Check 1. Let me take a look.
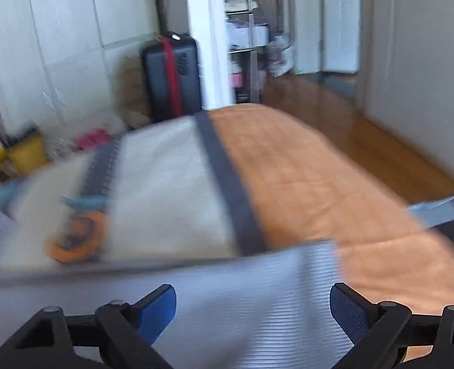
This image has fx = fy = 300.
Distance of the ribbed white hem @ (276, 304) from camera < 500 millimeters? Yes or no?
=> Yes
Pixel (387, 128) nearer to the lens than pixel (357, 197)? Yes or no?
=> No
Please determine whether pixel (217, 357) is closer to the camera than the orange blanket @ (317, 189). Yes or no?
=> Yes
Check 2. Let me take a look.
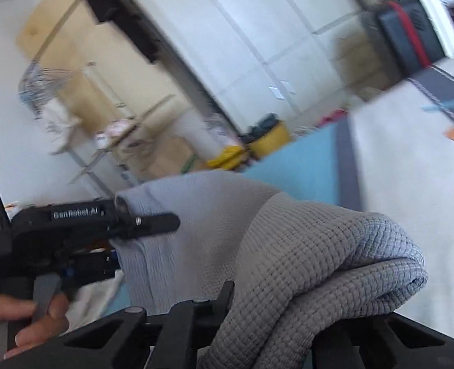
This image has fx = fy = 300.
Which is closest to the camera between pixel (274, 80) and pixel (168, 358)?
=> Pixel (168, 358)
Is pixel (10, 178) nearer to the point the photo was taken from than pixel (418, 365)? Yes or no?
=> No
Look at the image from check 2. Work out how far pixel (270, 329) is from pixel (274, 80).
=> 1776 millimeters
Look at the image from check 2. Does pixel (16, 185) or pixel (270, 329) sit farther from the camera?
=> Pixel (16, 185)
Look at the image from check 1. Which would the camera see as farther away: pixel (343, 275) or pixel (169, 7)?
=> Pixel (169, 7)
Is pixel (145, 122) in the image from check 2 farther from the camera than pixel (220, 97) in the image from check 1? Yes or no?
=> Yes
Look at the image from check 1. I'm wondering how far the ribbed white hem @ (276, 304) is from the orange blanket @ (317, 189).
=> 162 millimeters
